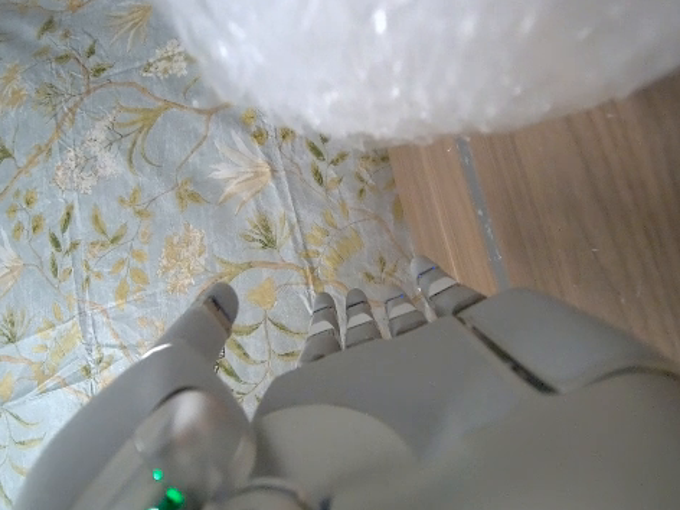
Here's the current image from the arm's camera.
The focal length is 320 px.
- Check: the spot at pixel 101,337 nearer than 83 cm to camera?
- yes
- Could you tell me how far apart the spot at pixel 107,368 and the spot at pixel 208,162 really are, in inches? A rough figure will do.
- 12 in
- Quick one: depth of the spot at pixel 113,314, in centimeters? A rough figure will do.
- 44 cm
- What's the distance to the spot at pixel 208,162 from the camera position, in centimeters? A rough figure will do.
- 49 cm
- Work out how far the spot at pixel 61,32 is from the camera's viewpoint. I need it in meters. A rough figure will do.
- 0.58 m
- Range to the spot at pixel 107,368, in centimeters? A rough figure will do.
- 43 cm
